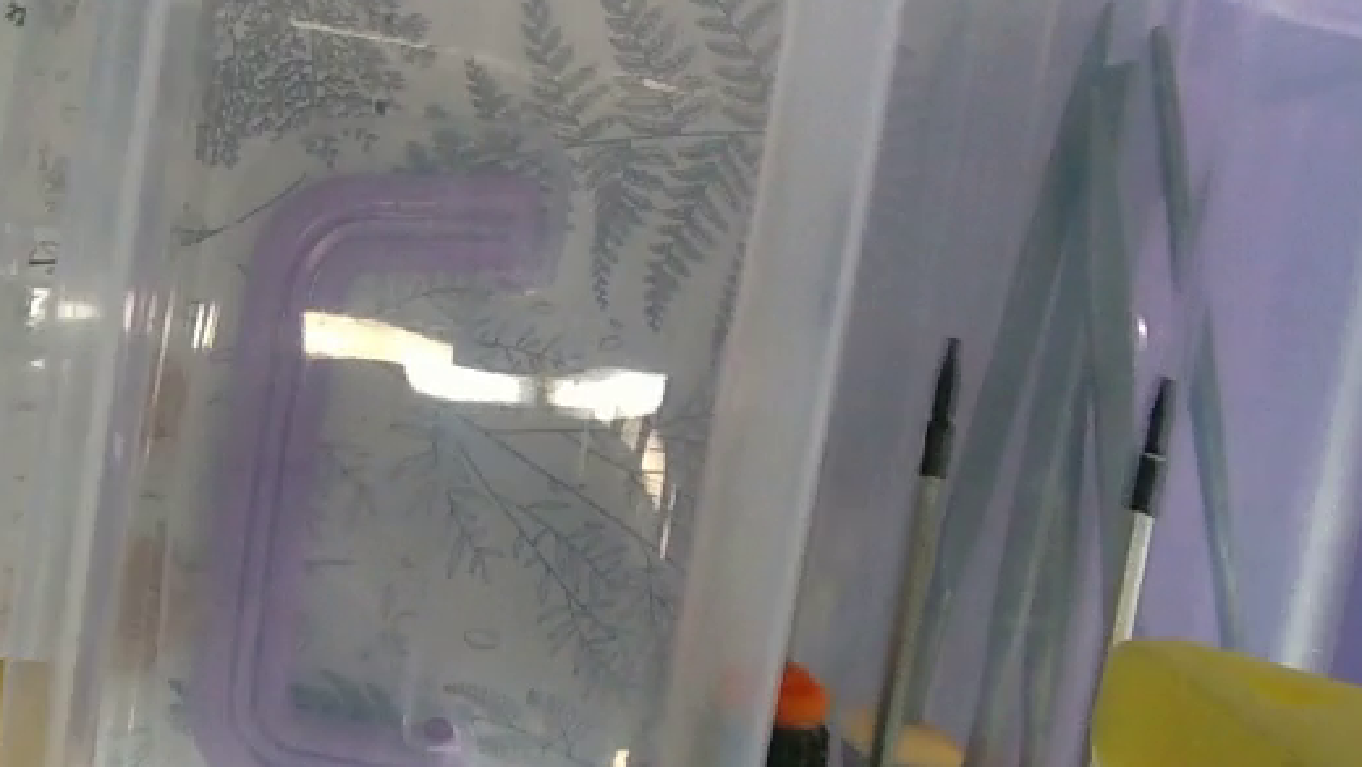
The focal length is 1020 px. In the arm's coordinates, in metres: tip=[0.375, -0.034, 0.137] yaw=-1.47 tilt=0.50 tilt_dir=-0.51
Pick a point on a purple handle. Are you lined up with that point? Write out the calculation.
Purple handle: at (339, 234)
Spot straight below the gripper: (404, 472)
Offset right in the picture ~ -0.012 m
Offset up in the picture ~ 0.048 m
Picture right, in the arm's axes = (cos(yaw), sin(yaw)) = (cos(-1.47), sin(-1.47)) = (0.101, -0.995)
Picture up, in the arm's axes = (-sin(yaw), cos(yaw)) = (0.995, 0.101)
Move = offset right * picture right + offset up * picture up = -0.012 * (0.101, -0.995) + 0.048 * (0.995, 0.101) = (0.047, 0.017) m
New position = tip + move = (0.375, -0.034) + (0.047, 0.017) = (0.422, -0.017) m
Distance to move = sqrt(0.047**2 + 0.017**2) = 0.050 m
Lined up (within 0.02 m)? 0.050 >= 0.02, so no
